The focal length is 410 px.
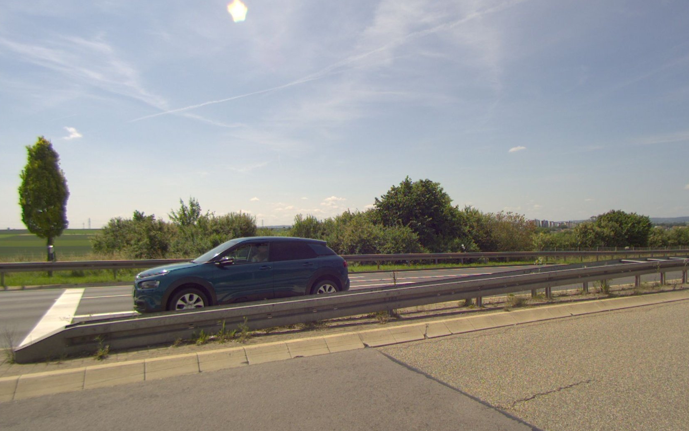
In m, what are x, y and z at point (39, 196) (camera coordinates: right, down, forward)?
(-13.18, -0.80, 18.01)

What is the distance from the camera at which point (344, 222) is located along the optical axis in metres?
28.2

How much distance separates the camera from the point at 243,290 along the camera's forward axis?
7.37 metres

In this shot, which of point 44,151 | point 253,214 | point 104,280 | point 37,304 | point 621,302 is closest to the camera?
point 621,302

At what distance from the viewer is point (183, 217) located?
2827 centimetres

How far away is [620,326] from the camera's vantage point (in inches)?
249

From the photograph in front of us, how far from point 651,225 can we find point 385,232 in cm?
5141

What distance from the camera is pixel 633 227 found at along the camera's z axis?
51959mm

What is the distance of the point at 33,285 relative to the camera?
14.1 meters

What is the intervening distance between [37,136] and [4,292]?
369 inches

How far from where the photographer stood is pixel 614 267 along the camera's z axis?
9.51 meters

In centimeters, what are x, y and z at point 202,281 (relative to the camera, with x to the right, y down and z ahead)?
(-246, 110, 708)

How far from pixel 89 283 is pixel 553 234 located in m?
51.0

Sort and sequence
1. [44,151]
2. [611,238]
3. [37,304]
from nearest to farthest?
[37,304]
[44,151]
[611,238]

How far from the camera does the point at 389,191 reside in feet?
91.1

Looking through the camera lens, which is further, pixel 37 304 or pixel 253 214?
pixel 253 214

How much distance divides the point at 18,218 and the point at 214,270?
1622 cm

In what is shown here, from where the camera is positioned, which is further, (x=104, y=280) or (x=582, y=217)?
(x=582, y=217)

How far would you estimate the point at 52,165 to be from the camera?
61.1 feet

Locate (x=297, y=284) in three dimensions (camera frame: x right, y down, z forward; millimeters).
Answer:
(-911, 1290, 7925)

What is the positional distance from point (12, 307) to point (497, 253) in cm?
2348

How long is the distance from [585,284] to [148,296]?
10.4m

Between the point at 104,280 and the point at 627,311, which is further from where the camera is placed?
the point at 104,280
